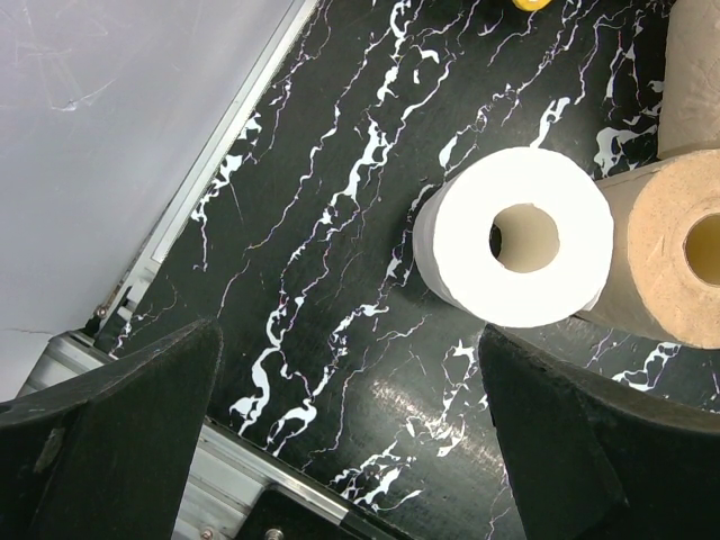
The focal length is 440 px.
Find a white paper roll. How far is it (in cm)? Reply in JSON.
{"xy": [548, 210], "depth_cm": 25.0}
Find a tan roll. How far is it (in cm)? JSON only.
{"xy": [660, 293], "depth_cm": 24.6}
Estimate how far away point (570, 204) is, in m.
0.25
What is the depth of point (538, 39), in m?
0.35
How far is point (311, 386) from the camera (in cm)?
35.5
